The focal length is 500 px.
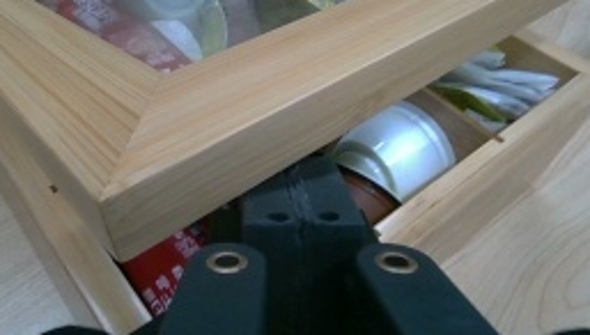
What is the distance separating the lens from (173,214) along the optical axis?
0.257ft

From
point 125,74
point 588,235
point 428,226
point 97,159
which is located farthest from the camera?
point 588,235

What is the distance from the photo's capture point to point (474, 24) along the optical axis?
0.393 ft

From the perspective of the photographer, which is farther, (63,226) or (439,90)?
(439,90)

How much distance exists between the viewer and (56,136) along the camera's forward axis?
0.08m

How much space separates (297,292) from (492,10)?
3.34 inches

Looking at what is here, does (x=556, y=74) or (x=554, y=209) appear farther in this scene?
(x=554, y=209)

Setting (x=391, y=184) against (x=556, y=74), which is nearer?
(x=391, y=184)

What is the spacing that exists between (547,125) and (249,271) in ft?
0.56

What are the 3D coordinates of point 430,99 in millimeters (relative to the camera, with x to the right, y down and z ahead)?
(53, -27, 205)

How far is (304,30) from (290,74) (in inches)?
0.88

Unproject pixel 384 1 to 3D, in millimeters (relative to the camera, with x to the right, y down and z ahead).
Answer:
(22, -41, 126)

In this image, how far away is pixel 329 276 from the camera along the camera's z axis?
8.1 centimetres

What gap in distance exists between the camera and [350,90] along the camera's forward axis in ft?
0.31

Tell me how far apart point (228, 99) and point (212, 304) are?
0.04m

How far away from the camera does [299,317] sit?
82 mm

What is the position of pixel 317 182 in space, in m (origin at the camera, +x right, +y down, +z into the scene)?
(0.004, 0.003, 0.093)

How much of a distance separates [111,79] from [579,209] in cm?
26.4

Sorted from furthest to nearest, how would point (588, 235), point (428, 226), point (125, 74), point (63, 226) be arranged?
point (588, 235), point (428, 226), point (63, 226), point (125, 74)

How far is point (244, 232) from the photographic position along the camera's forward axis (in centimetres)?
7.9

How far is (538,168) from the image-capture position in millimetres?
254

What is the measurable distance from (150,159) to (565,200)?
266 millimetres

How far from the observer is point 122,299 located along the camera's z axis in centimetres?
10.9
